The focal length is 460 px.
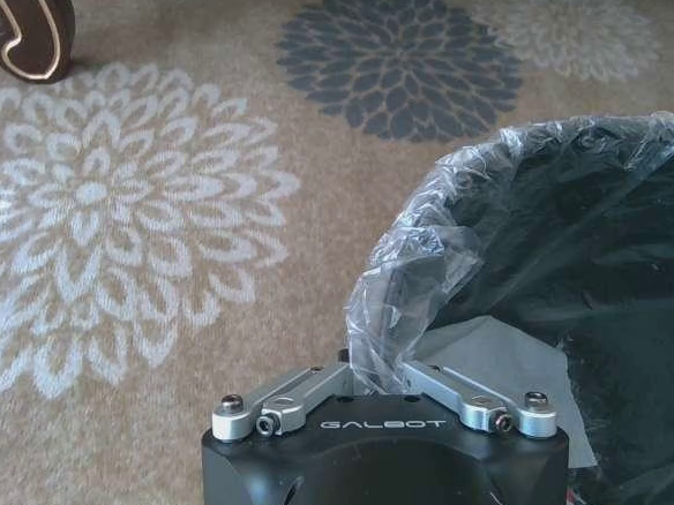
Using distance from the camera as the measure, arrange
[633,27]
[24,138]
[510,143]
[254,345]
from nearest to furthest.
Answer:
[510,143] < [254,345] < [24,138] < [633,27]

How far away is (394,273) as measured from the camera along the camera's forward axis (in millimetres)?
162

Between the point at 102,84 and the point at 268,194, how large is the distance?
0.282 m

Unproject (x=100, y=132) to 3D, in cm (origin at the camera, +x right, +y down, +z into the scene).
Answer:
(-28.5, -14.6, 55.1)

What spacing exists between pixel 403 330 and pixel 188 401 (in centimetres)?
29.9

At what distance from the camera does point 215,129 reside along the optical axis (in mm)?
571

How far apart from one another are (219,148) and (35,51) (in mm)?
252

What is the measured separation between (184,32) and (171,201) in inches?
12.31

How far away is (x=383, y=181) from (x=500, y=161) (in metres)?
0.373

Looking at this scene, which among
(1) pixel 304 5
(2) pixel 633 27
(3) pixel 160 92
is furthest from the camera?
(2) pixel 633 27

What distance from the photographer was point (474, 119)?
630mm

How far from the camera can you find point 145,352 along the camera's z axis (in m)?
0.417

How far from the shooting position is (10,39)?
0.538m

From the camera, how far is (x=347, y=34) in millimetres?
707

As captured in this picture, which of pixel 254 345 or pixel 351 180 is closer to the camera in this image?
pixel 254 345

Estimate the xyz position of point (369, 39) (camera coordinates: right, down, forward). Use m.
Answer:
(0.051, -0.331, 0.703)

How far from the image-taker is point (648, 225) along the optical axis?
0.215 metres

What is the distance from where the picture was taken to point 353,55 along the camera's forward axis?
0.678m

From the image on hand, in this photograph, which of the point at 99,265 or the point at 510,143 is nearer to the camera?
the point at 510,143

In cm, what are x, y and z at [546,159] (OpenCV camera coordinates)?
(8.9, -4.0, 19.1)

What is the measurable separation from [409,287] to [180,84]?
556 mm

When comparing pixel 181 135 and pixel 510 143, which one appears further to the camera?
pixel 181 135

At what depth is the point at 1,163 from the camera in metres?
0.513
